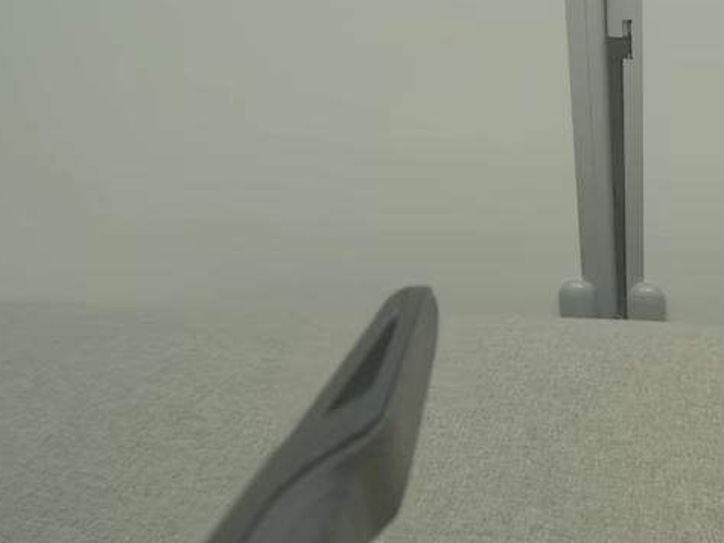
The z-distance from the camera to the spot at pixel (460,178) is seventy-six centimetres.
Going straight from the spot at pixel (539,57) to the spot at pixel (476,263) covers twenty-three centimetres.
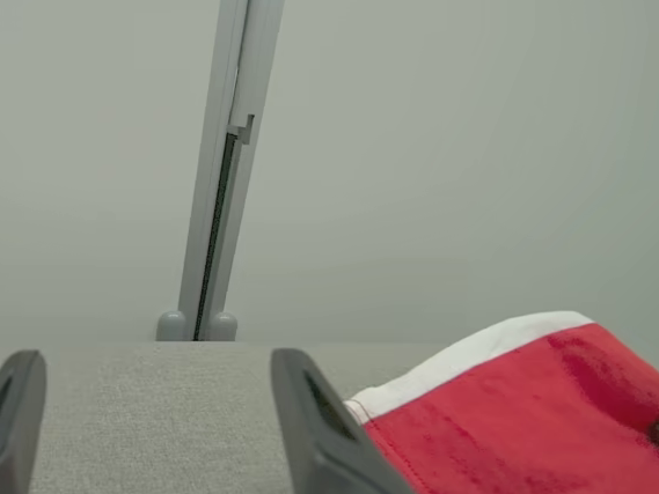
The z-distance from the camera to the spot at pixel (440,10) is seventy-six centimetres.
Going straight from the spot at pixel (52,321) to the spot at pixel (317,429) covers sixty-nine centimetres.
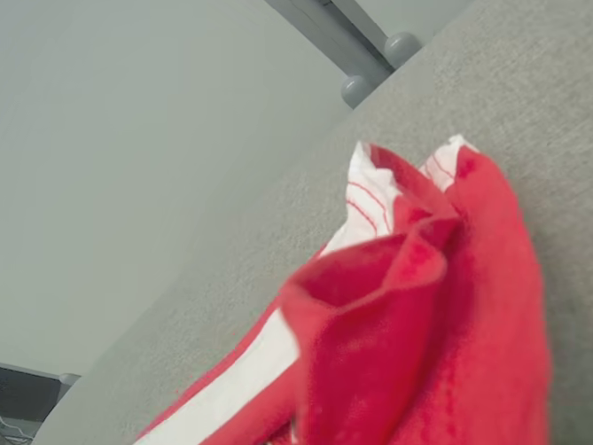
The z-distance from the camera to the spot at pixel (591,367) is eight centimetres.
Going straight from the spot at pixel (160,204) to the spot at pixel (56,216) covers sixteen centimetres.
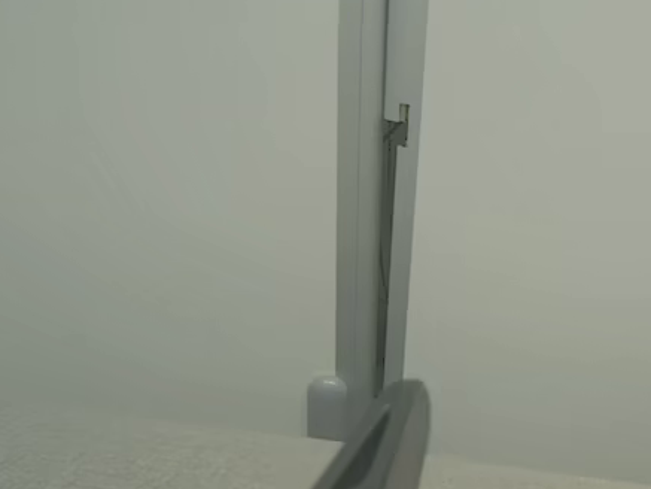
The z-distance from the camera to the spot at pixel (629,322) is sixty-two centimetres.
Going straight from the spot at pixel (629,322) to the spot at pixel (368,242) covers twenty-five centimetres.
